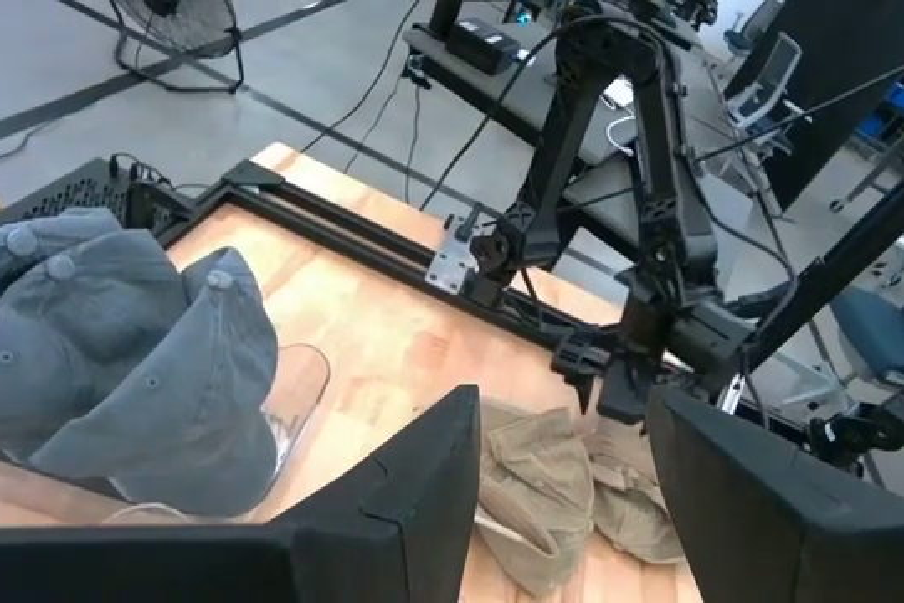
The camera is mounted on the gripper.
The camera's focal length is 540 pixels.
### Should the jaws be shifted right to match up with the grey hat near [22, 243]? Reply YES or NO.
NO

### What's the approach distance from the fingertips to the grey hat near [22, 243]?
Approx. 22.4 centimeters.

